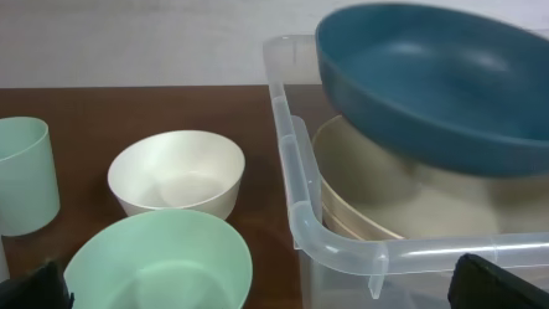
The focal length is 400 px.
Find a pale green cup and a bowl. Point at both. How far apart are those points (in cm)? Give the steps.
Pale green cup: pixel (5, 171), depth ≈ 30.7 cm
Bowl: pixel (179, 170), depth ≈ 40.4 cm
Gap in the image plane ≈ 11.3 cm
Depth gap = 40.4 - 30.7 = 9.7 cm
Total distance = √(gap in the image plane² + depth gap²) = √(11.3² + 9.7²) = 14.9 cm
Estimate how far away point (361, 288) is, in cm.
18.3
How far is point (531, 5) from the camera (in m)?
0.571
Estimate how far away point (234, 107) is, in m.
0.566
